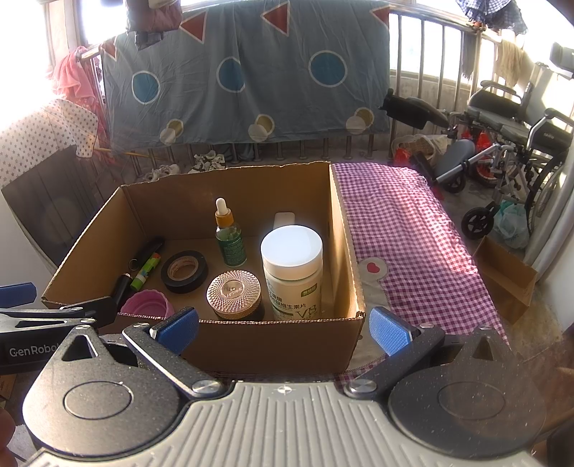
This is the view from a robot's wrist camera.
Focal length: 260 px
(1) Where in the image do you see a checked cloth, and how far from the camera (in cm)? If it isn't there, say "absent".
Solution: [413, 230], 36.7 cm
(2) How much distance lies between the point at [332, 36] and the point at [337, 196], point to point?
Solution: Around 132.0 cm.
